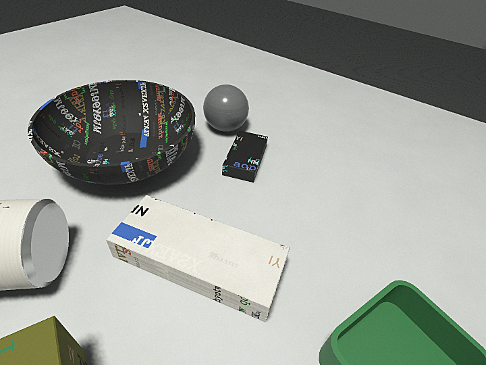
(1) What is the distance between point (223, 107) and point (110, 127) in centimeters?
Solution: Around 16.1 centimeters.
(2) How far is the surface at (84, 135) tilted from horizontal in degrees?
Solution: Around 42°.
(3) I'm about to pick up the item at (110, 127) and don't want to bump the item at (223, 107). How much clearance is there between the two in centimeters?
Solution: Around 3.0 centimeters.
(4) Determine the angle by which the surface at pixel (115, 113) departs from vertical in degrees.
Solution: Around 41°.
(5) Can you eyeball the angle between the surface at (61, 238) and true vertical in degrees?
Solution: Around 0°.
